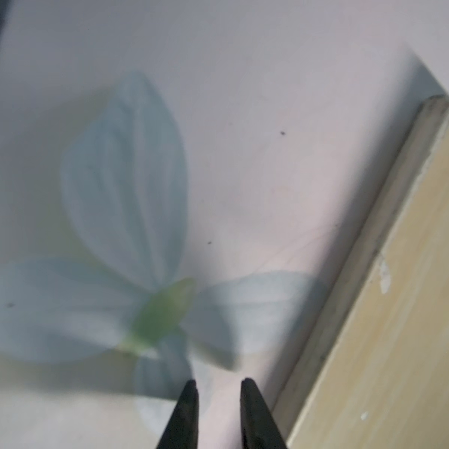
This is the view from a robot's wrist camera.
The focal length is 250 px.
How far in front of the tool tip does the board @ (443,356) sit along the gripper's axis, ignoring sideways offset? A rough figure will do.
approximately 3 cm
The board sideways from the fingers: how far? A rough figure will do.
12 cm right
